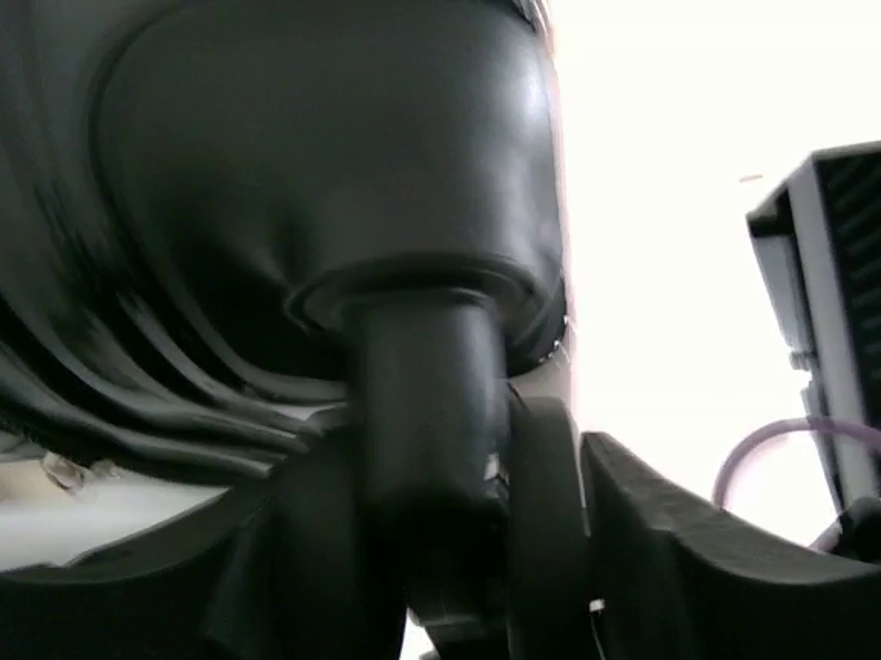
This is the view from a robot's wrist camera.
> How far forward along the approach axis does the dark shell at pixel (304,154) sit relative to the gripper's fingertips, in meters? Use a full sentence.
Ignoring sideways offset, the dark shell at pixel (304,154) is ahead of the fingertips along the gripper's pointing direction by 0.009m.
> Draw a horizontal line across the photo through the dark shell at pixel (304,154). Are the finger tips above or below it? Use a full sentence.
The finger tips appear below the dark shell at pixel (304,154) in the photo.
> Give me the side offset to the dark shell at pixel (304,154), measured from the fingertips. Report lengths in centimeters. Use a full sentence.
For the fingers to line up with the dark shell at pixel (304,154), the hand should shift 2.5cm left.
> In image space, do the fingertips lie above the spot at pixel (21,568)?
Yes.
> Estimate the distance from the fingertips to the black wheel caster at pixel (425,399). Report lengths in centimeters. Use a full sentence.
Distance from the claw tips to the black wheel caster at pixel (425,399) is estimated at 5.5cm.
